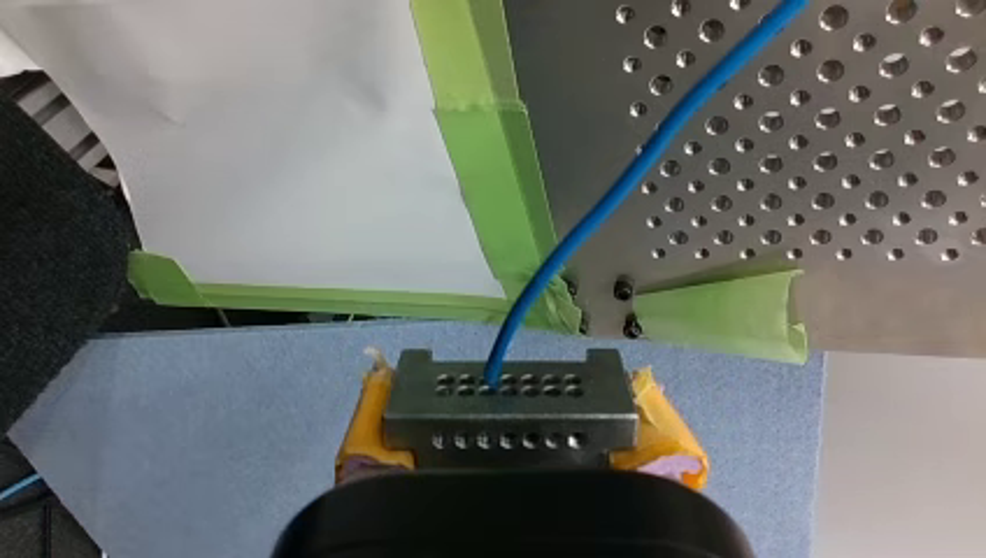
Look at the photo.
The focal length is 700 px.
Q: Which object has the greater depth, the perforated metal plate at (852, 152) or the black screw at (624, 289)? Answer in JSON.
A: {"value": "black screw"}
